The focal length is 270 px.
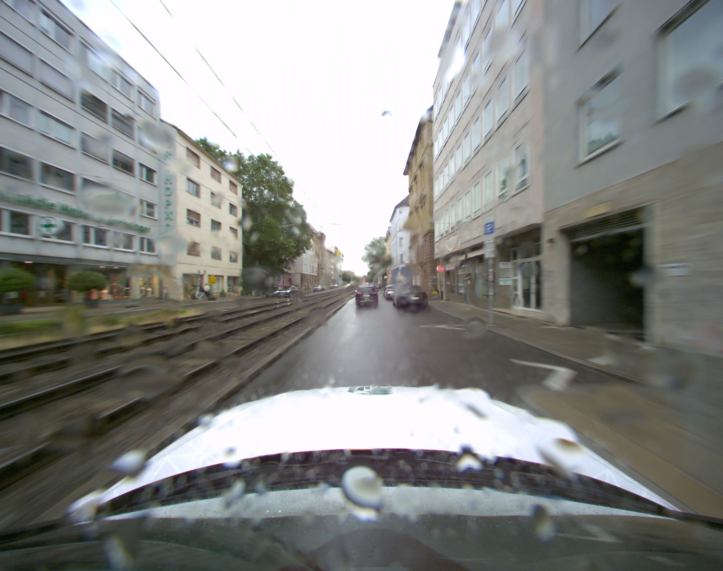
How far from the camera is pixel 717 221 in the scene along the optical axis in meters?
4.71

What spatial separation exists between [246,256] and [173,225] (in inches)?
716

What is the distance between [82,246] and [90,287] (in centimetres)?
332

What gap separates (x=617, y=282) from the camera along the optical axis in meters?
9.11

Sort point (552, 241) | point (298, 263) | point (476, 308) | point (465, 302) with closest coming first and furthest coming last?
point (552, 241)
point (476, 308)
point (465, 302)
point (298, 263)

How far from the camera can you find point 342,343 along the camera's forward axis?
7140 millimetres

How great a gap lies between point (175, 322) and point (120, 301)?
15674 millimetres

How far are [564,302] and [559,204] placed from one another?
10.1ft

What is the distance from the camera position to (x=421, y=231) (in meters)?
29.5

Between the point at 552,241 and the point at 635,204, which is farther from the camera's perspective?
the point at 552,241

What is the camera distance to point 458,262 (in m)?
19.3

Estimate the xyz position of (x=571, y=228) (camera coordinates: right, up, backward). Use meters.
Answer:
(6.40, 1.70, -8.45)

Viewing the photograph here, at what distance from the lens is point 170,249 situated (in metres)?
26.2

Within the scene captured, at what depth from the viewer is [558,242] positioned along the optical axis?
28.1ft

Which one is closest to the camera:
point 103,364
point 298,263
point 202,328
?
point 103,364

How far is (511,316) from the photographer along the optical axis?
36.2ft

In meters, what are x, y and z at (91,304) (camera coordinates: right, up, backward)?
(-18.77, -1.42, -18.45)

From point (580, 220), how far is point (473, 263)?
349 inches

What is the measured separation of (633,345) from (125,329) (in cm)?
1424

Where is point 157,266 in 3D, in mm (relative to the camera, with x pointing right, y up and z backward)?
(-19748, 1645, -25515)

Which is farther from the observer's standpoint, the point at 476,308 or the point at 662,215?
the point at 476,308

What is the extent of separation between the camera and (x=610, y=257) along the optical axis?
29.9 feet

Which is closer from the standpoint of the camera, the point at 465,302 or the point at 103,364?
the point at 103,364
